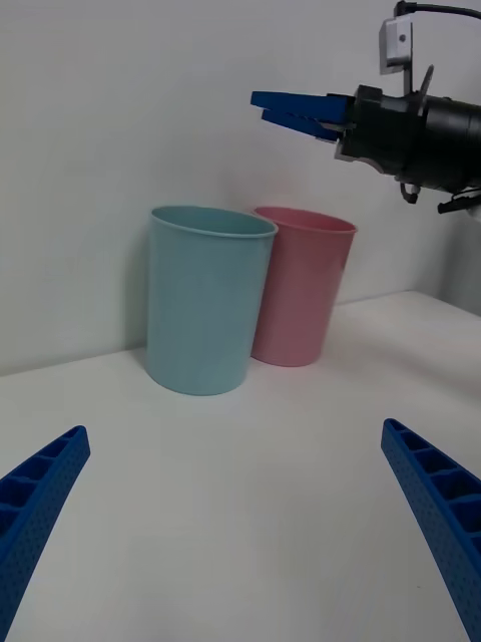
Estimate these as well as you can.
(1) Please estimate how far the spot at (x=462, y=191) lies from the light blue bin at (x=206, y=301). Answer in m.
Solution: Estimated: 0.269 m.
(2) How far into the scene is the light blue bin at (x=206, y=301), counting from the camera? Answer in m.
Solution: 0.446 m, roughly.
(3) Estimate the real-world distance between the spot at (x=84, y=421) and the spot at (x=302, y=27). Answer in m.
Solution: About 0.611 m, straight-line.
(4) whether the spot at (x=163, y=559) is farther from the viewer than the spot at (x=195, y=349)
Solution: no
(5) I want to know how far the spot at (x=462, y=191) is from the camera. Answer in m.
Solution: 0.340 m or so.
